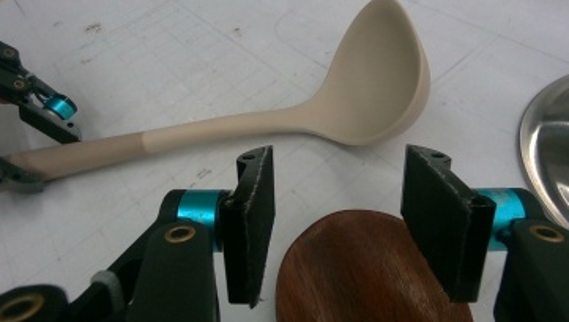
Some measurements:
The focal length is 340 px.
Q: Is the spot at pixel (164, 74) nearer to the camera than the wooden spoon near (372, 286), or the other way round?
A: wooden spoon near (372, 286)
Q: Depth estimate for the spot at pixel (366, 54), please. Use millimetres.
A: 193
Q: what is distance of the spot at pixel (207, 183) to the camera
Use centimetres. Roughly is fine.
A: 20
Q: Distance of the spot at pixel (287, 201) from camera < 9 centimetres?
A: No
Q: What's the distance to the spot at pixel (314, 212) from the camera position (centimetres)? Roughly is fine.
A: 17
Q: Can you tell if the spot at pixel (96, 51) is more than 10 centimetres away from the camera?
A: Yes
